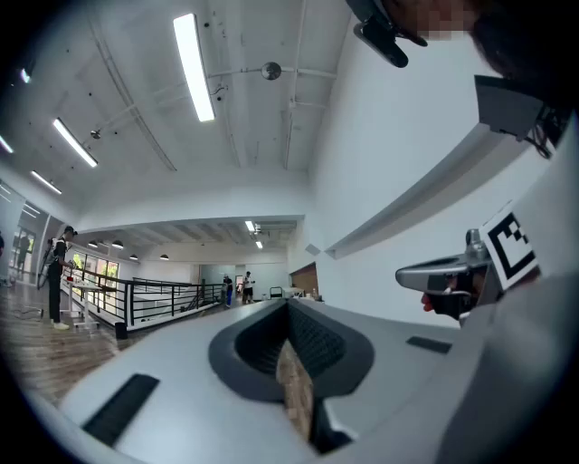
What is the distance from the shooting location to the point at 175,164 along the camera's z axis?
2.287 metres

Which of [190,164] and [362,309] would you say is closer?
[362,309]

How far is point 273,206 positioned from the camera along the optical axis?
88.46 inches

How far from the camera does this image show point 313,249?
2.097 metres

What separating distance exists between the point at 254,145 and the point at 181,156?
1.568 m

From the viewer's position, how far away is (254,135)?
1.981 m

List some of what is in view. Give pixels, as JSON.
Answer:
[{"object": "standing person", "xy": [56, 271]}]

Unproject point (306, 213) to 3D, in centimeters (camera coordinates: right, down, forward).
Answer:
(31.2, -31.0, 224.2)

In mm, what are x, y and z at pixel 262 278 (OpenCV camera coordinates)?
(-1237, 2347, 6602)

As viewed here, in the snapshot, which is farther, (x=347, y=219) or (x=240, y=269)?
(x=240, y=269)

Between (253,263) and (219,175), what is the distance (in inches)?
199.89

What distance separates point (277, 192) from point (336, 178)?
1181mm

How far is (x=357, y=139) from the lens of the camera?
95.3cm

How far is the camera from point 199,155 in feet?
7.356

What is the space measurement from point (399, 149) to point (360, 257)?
1056 millimetres

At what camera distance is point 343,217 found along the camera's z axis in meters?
1.343

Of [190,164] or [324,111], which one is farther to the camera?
[190,164]

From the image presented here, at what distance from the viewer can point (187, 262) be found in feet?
20.141
